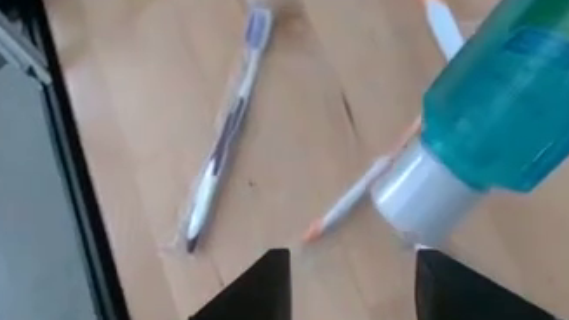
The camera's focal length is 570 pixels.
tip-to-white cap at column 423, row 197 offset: right 16 mm, up 7 mm, forward 22 mm
